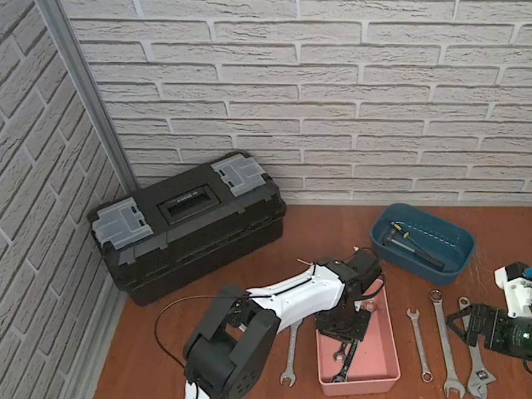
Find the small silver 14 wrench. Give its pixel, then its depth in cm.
(426, 374), 91.4 cm
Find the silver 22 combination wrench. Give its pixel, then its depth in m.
(452, 384), 0.904 m
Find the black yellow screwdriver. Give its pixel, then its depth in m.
(395, 224), 1.160 m
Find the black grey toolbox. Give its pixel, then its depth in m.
(155, 239), 0.921 m
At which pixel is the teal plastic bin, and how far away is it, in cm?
(418, 242), 113.7 cm
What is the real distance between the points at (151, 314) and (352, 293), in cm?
53.0
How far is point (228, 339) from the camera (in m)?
0.575
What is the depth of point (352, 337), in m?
0.868
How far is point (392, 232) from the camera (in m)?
1.145
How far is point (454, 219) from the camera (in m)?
1.206
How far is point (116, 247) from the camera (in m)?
0.901
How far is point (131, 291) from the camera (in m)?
0.931
